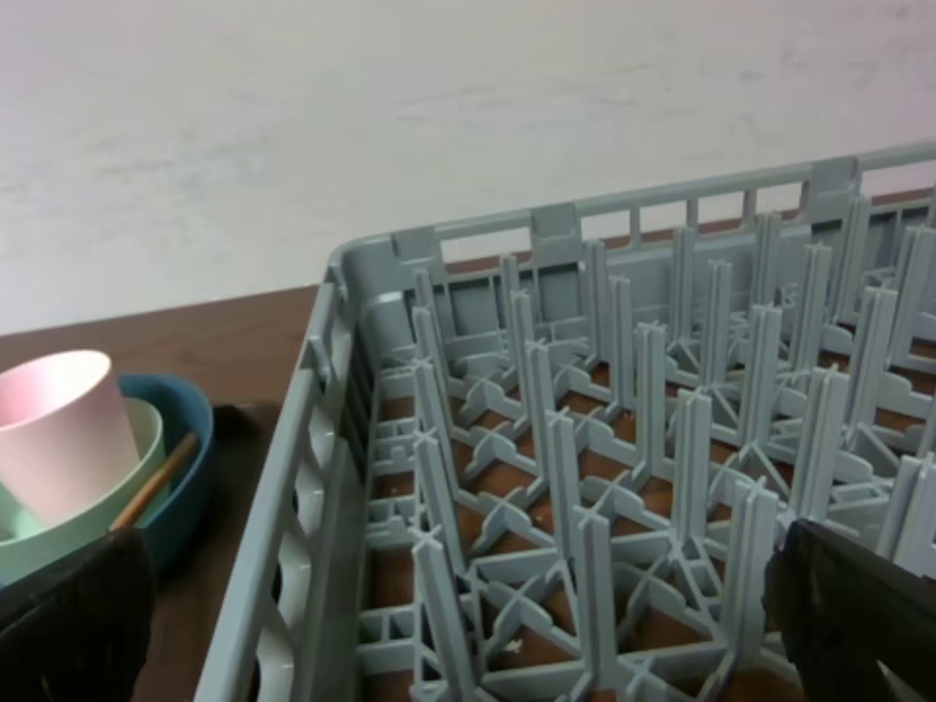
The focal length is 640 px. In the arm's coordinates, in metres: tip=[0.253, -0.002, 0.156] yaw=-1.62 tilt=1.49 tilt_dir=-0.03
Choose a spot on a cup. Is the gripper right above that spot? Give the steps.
Cup: pixel (39, 418)
Going straight down, the gripper lands: below the picture
Gap right in the picture ~ -0.216 m
Gap up in the picture ~ 0.179 m
Picture right, in the arm's axes = (cos(yaw), sin(yaw)) = (cos(-1.62), sin(-1.62)) = (-0.049, -0.999)
Picture up, in the arm's axes = (-sin(yaw), cos(yaw)) = (0.999, -0.049)
Move = gap right * picture right + gap up * picture up = -0.216 * (-0.049, -0.999) + 0.179 * (0.999, -0.049) = (0.189, 0.207) m
New position = tip + move = (0.253, -0.002) + (0.189, 0.207) = (0.442, 0.205) m
Length of the move = sqrt(0.189**2 + 0.207**2) = 0.280 m
Lined up (within 0.02 m)? 0.280 >= 0.02, so no
